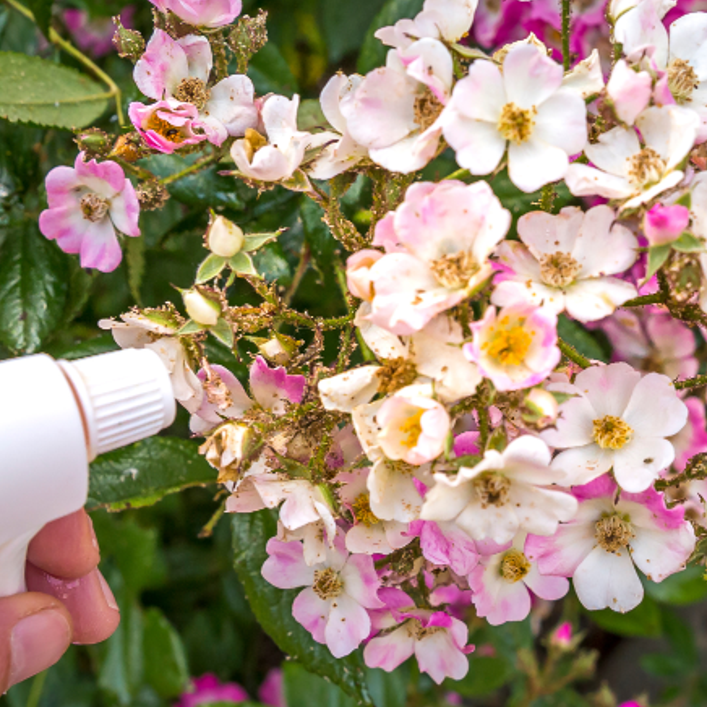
How much length does the green leaf at pixel [281, 608] have (inches)? No need to be exact. Use a full sentence.
=> In real life, the green leaf at pixel [281, 608] is about 2 inches long.
